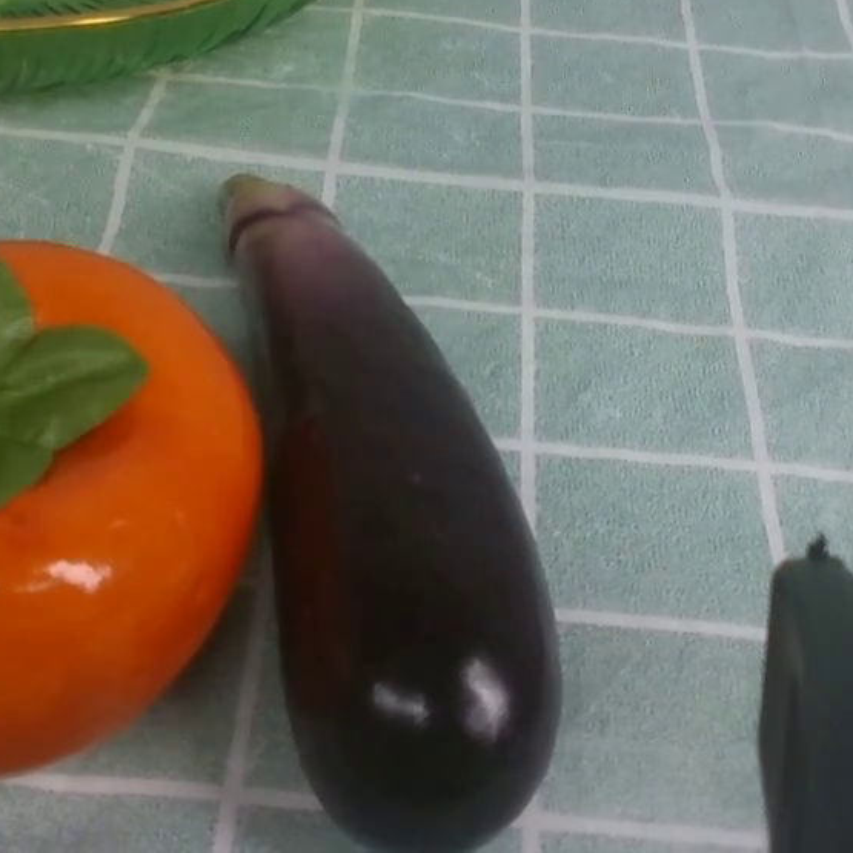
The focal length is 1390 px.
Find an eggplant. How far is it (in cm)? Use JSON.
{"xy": [417, 620], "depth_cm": 18.3}
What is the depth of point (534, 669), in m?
0.187
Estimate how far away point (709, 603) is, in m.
0.248
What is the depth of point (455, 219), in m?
0.323
